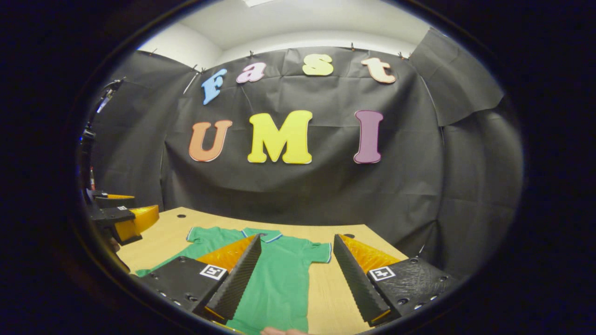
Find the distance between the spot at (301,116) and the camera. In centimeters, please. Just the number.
73.5
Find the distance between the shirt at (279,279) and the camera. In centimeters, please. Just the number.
30.3
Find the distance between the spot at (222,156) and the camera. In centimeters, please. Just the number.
77.6
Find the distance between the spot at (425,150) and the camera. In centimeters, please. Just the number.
60.0
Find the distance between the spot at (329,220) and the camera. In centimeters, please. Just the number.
74.2
